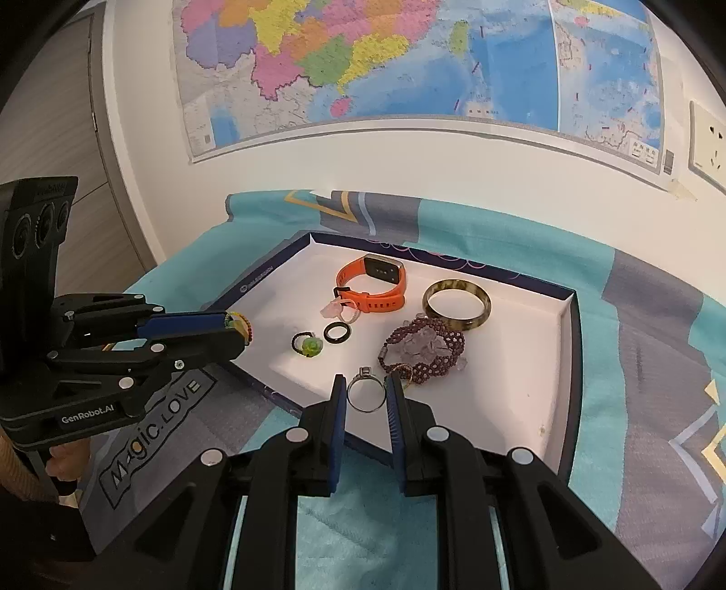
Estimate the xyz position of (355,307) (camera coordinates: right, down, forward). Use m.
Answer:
(-0.008, -0.006, 0.246)

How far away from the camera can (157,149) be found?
24.09 inches

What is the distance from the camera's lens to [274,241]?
0.394 m

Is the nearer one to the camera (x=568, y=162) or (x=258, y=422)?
(x=258, y=422)

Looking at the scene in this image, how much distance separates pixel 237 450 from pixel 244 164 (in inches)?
20.66

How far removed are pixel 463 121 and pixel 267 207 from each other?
369mm

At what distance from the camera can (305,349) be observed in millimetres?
211

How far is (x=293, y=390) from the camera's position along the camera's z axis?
19.4 cm

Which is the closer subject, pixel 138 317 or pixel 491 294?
pixel 138 317

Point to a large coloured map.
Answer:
[363,63]

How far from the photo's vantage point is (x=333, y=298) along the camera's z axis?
0.872 ft

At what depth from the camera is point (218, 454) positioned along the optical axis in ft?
0.217

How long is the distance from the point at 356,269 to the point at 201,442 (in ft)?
0.706

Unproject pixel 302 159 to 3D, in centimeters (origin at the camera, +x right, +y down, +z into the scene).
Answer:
(-10.1, -25.1, 39.4)

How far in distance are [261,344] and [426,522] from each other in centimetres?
18.9

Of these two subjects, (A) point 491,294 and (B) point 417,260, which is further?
(B) point 417,260

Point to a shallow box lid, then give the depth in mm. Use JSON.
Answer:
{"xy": [569, 344], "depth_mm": 175}

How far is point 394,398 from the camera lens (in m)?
0.100

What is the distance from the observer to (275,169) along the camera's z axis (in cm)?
43.7
